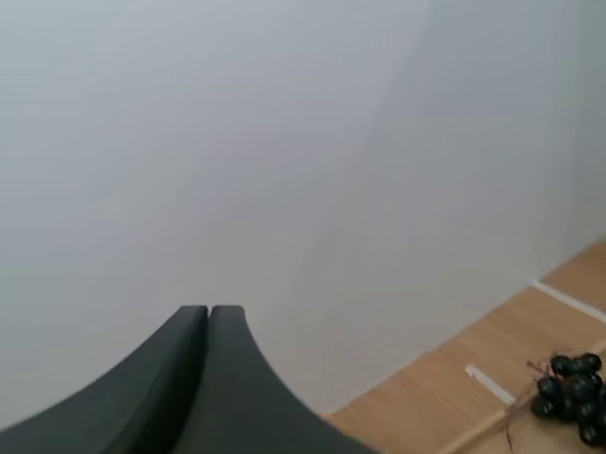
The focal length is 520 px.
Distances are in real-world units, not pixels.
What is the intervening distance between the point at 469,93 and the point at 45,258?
1.612 feet

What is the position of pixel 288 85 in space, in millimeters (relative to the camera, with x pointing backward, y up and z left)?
(-519, 143, 15)

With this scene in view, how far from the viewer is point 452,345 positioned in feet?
2.328

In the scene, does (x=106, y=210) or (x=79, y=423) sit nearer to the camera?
(x=79, y=423)

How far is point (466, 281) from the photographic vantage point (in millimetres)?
704

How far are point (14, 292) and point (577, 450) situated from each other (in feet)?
1.826

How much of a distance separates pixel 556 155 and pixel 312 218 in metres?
0.349

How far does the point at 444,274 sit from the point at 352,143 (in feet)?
0.748

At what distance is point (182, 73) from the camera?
47.2 centimetres

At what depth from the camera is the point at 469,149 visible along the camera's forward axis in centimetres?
63.5

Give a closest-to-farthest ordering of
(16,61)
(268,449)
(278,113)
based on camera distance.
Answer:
(268,449) < (16,61) < (278,113)

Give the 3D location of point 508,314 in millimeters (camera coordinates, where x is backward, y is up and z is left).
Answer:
(-718, -116, -271)

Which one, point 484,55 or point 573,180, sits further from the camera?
point 573,180

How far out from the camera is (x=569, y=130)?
68.9cm

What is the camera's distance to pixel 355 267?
2.053 feet

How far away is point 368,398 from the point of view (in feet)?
2.253

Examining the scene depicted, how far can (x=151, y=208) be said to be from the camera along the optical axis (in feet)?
1.653

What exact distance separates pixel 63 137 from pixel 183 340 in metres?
0.410

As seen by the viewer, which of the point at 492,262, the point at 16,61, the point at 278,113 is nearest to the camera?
the point at 16,61

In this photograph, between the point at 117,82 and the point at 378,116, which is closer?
the point at 117,82

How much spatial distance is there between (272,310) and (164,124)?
0.245 meters

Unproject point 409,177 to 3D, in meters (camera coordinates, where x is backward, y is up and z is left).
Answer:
(-0.613, 0.058, -0.122)

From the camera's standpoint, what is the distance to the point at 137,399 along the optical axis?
74 millimetres
